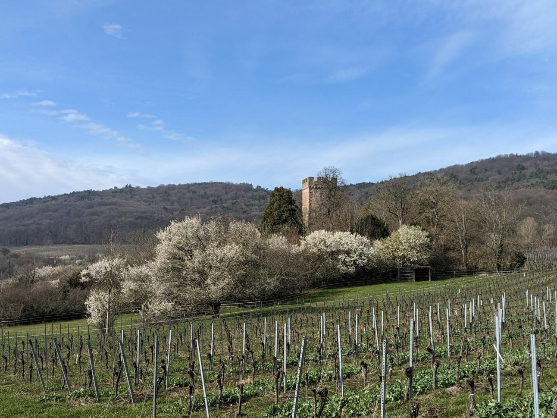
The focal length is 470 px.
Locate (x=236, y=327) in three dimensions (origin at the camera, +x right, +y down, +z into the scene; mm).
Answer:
(-1851, 5347, 20904)

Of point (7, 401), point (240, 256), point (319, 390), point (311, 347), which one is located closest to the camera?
point (319, 390)

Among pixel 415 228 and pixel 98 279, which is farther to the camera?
pixel 415 228

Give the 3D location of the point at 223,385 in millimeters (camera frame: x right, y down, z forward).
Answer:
(-1243, 4059, 10609)

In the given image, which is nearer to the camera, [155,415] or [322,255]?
[155,415]

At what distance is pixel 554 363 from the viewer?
10.5m

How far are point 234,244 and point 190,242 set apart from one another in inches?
99.3

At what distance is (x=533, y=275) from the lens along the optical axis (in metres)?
31.2

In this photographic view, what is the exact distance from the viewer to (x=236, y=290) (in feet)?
91.3

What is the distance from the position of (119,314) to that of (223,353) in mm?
16149

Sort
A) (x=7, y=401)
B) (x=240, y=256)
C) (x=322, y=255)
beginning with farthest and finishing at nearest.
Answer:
(x=322, y=255) > (x=240, y=256) > (x=7, y=401)

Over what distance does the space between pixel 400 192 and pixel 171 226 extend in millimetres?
30759

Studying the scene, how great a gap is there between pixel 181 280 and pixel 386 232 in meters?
28.1

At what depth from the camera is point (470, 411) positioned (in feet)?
19.2

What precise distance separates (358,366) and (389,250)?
33.2 meters

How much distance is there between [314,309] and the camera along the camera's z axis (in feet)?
83.5

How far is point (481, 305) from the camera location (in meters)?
20.1

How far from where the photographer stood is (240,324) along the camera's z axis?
66.1 ft

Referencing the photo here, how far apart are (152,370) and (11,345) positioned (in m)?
13.0

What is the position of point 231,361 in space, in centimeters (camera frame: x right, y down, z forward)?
(-128, 417, 1269)

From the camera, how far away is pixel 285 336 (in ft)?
35.4

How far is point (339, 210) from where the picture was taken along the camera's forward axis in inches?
2043
